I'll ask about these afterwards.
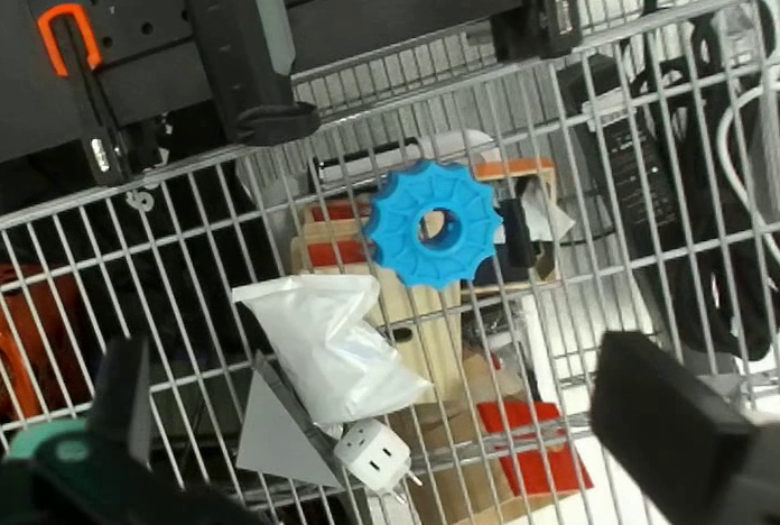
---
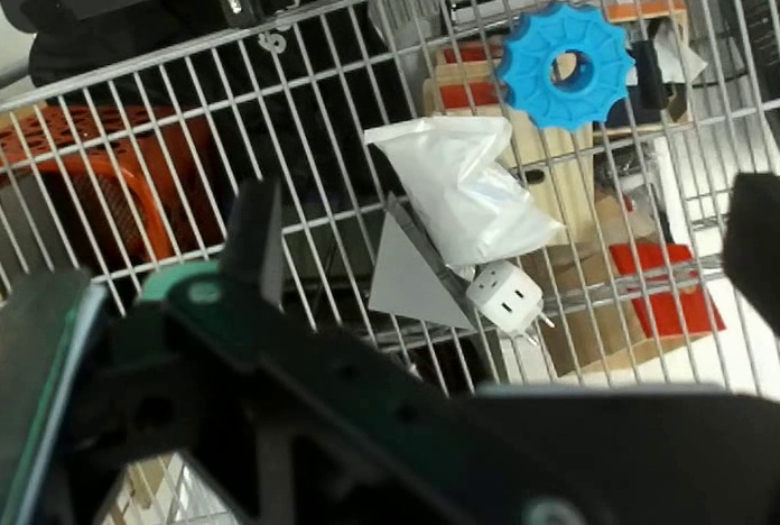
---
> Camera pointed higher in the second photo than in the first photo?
no
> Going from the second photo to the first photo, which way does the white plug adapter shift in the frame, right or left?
left
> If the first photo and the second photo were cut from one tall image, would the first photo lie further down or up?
up
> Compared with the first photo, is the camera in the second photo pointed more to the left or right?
left
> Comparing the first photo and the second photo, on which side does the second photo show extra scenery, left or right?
left
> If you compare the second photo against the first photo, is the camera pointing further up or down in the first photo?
up
